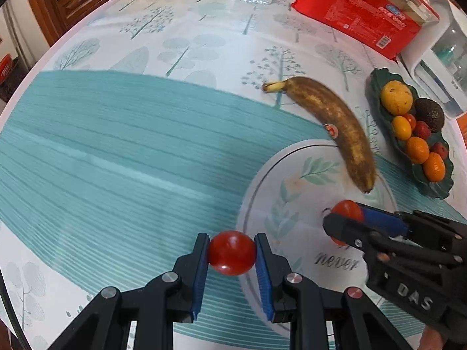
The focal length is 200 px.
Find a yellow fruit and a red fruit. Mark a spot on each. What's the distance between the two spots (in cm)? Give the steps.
Yellow fruit: at (390, 99), depth ≈ 20.1 cm
Red fruit: at (232, 253), depth ≈ 10.7 cm
Offset across the image ≈ 28.1 cm
Depth offset = 20.1 - 10.7 = 9.4 cm
Total distance = √(offset across the image² + depth offset²) = √(28.1² + 9.4²) = 29.6 cm
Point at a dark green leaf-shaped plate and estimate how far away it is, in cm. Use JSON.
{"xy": [384, 75], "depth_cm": 23.4}
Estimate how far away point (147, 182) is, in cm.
16.3
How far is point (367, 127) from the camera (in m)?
0.213
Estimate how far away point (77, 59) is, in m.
0.201
